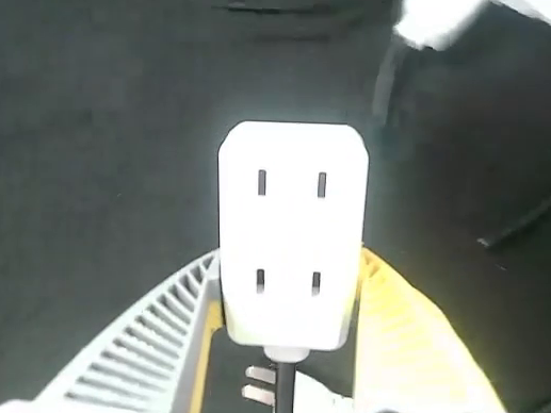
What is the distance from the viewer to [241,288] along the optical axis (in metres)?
0.114

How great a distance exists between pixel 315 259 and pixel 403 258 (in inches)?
4.78

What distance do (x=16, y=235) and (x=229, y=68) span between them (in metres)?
0.138

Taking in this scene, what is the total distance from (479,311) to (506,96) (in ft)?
0.322

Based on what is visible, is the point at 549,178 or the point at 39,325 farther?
the point at 39,325

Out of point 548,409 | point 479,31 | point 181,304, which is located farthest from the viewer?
point 479,31

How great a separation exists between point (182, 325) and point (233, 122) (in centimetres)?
15.6

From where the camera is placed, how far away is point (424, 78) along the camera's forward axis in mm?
229

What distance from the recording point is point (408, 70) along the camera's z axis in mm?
230

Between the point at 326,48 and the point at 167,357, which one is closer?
the point at 167,357

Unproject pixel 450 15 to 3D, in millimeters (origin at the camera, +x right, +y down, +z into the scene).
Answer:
(76, -83, 209)

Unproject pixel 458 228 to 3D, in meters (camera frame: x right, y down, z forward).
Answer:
(0.082, 0.010, 0.219)

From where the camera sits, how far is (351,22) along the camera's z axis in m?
0.237

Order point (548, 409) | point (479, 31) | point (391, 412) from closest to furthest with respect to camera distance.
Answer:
point (391, 412) → point (548, 409) → point (479, 31)

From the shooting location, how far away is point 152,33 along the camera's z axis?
0.250 metres

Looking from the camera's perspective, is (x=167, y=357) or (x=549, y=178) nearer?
(x=167, y=357)

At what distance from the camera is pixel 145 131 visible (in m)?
0.244

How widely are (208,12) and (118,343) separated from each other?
0.201 metres

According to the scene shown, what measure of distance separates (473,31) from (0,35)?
0.247m

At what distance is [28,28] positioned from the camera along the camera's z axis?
10.25 inches

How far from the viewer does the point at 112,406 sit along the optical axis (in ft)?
0.253

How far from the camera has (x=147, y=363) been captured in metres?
0.087

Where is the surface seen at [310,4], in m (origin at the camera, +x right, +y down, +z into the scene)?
(0.018, -0.101, 0.241)
